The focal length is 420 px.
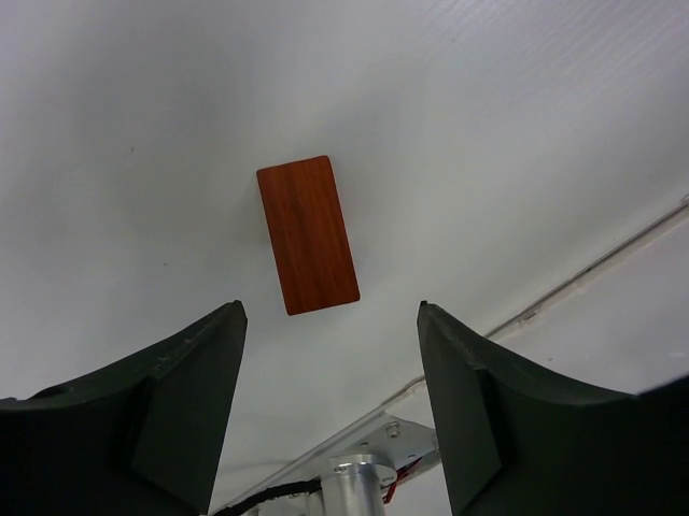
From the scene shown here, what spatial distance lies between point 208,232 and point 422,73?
0.11 m

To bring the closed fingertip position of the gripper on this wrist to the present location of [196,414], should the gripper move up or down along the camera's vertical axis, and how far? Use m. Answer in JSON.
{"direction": "down", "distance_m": 0.020}

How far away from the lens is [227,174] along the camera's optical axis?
16.5 centimetres

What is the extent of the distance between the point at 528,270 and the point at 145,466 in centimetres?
21.3

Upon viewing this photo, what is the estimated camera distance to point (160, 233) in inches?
7.03

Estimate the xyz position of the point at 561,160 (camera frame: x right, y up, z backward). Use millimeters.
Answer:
(95, 44, -188)

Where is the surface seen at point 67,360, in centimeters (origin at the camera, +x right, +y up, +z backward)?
(-15.0, -5.5, -22.3)

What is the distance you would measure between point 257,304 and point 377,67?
12.9 centimetres

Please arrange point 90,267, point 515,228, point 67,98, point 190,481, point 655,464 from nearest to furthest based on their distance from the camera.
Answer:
point 655,464, point 190,481, point 67,98, point 90,267, point 515,228

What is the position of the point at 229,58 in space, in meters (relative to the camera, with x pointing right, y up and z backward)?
(-0.039, 0.065, -0.137)

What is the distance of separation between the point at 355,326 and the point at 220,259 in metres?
0.09

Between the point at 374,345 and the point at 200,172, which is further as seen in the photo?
the point at 374,345

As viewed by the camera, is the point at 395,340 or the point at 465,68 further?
the point at 395,340

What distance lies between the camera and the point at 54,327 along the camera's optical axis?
0.20 m

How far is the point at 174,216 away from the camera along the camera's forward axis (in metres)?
0.17

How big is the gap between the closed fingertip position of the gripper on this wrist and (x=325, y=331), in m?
0.10

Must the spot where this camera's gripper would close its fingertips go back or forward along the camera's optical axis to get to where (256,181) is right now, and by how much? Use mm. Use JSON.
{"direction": "forward", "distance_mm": 20}

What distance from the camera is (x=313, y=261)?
0.552 ft

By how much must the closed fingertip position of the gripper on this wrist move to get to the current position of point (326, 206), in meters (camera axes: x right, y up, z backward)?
(-0.002, 0.039, -0.019)

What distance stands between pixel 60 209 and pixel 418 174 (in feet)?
0.47

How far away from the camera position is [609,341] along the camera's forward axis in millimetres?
292

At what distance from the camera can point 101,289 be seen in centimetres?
19.4

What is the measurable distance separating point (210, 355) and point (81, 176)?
95 mm

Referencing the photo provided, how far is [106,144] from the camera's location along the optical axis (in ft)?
0.49

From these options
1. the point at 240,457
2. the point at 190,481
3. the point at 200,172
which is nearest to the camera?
the point at 190,481

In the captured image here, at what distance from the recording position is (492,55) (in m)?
0.15
